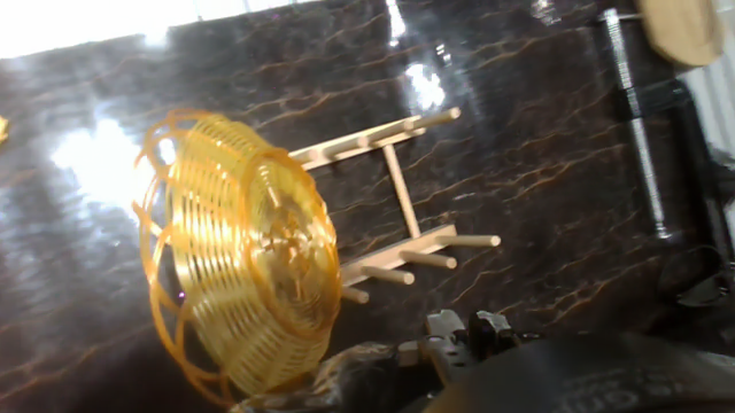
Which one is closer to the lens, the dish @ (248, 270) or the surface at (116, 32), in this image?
The dish @ (248, 270)
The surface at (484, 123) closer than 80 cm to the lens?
Yes
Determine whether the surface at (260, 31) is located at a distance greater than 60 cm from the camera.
No
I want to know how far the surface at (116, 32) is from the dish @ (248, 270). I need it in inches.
10.5 in
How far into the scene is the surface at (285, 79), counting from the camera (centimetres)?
48.3 cm
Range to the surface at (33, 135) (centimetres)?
40.4 cm
